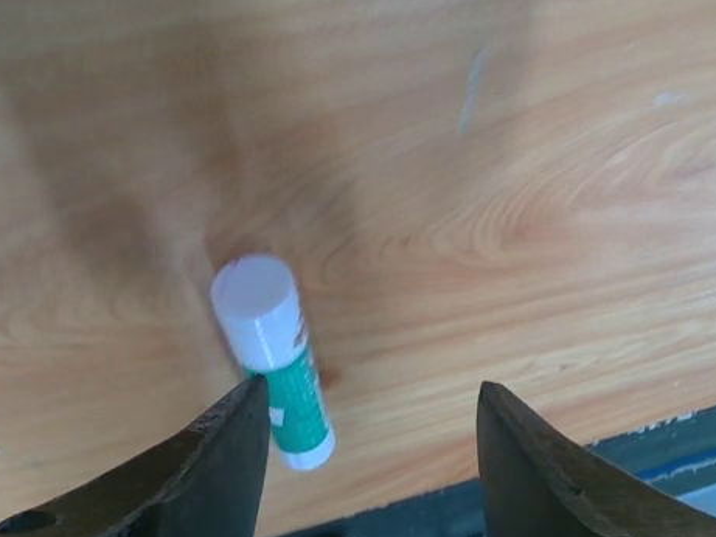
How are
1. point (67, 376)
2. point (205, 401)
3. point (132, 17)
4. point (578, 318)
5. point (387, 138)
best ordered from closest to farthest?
point (132, 17), point (387, 138), point (67, 376), point (205, 401), point (578, 318)

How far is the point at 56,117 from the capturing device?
5.01 inches

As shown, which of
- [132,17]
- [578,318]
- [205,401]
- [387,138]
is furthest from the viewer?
[578,318]

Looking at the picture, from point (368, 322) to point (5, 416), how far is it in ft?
0.34

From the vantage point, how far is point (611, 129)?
16.9 centimetres

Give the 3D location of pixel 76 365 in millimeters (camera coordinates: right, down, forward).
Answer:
(-74, 26, 177)

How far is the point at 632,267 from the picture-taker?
8.60 inches

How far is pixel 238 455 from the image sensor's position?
0.11 metres

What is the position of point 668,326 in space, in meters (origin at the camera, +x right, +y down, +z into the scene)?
(0.120, 0.023, 0.255)

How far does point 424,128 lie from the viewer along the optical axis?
153mm

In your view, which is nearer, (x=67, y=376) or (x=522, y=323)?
(x=67, y=376)

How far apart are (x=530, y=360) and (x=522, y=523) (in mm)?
151

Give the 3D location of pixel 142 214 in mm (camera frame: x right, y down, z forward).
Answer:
(-47, -11, 149)

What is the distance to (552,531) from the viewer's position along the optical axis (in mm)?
83

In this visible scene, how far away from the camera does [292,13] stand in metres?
0.12

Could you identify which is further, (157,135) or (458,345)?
(458,345)

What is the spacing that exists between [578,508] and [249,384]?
0.250 ft

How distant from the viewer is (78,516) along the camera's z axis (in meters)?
0.07

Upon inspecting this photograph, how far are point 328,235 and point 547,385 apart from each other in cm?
13.6

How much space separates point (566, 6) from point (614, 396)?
0.646 feet

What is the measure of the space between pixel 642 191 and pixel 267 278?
0.360 feet

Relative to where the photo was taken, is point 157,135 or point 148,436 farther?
point 148,436

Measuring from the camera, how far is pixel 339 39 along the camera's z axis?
132 mm
